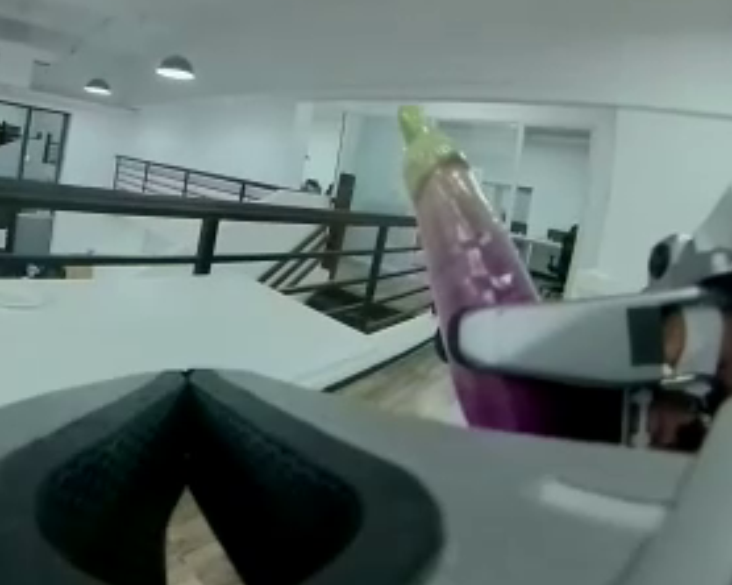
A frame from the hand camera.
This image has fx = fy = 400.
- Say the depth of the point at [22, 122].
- 4.46 m
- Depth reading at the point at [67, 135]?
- 4.94 m
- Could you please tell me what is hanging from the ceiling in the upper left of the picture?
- Two dome-shaped lamps are hanging from the ceiling there.
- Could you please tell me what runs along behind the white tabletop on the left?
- A dark metal railing
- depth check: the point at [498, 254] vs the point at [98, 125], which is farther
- the point at [98, 125]
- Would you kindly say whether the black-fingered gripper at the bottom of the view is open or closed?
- Closed, with its fingertips touching
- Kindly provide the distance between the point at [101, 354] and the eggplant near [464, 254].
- 0.71 m
